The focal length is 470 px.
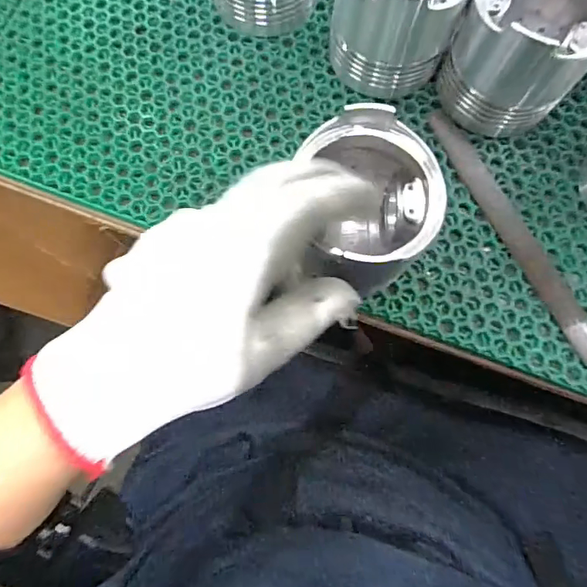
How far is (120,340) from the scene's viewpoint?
0.201m

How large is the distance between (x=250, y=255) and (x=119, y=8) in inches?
11.78

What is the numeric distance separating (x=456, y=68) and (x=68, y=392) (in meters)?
0.303

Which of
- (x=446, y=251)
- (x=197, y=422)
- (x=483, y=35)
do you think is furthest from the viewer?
(x=197, y=422)

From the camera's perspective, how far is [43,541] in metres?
0.223

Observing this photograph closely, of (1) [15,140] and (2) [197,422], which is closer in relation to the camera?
(1) [15,140]

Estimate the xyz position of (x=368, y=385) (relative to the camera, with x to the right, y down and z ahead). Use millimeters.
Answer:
(73, 88, 478)

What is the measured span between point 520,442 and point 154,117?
0.425m

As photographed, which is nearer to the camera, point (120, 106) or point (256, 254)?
point (256, 254)

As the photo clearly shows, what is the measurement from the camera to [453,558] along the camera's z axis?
1.059 ft

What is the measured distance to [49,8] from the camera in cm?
35.7

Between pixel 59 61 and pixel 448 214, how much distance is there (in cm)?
31.7

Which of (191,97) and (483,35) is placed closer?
(483,35)

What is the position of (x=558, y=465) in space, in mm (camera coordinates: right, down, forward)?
(235, 150, 445)

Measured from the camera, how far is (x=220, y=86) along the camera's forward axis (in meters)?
0.347

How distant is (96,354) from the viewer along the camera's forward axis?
7.83 inches

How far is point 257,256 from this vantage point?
18.7 centimetres

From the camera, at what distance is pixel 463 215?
0.333 meters

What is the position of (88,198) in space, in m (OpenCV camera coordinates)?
(-0.147, -0.069, 0.330)

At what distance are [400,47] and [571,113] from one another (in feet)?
0.465

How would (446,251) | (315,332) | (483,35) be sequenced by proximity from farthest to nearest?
(446,251), (483,35), (315,332)

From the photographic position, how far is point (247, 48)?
0.354 meters

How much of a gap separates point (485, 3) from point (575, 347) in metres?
0.222
